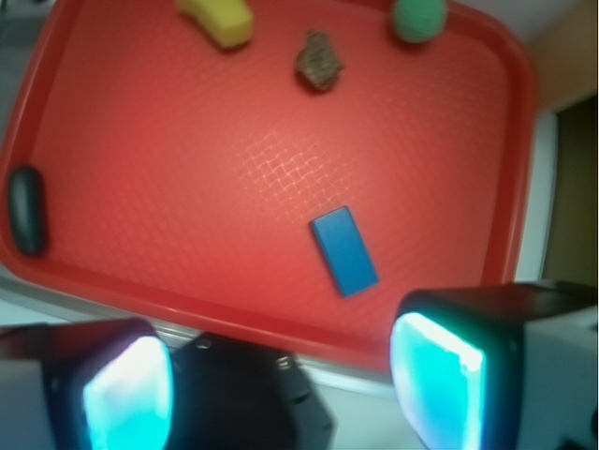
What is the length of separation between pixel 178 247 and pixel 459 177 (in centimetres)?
23.2

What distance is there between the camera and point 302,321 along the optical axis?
0.775 ft

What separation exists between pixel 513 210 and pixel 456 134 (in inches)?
3.01

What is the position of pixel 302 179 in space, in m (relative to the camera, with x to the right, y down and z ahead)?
(0.014, -0.039, 0.240)

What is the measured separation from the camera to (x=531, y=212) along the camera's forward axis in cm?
25.2

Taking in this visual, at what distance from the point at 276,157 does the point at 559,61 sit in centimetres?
24.4

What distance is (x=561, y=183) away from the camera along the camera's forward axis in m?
0.248

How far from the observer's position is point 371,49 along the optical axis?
0.816ft

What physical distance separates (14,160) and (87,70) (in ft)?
0.304

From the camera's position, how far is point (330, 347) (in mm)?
225

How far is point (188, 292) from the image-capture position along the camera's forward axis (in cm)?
23.4

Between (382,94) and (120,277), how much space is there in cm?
25.3

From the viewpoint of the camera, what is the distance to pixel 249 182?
23.8cm

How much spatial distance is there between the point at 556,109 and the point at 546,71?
34mm

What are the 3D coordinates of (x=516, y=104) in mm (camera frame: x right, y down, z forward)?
(197, -106, 246)

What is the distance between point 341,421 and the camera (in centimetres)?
23.5

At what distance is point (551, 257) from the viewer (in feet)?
0.809

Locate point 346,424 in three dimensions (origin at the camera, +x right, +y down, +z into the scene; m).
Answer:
(0.049, 0.153, 0.235)
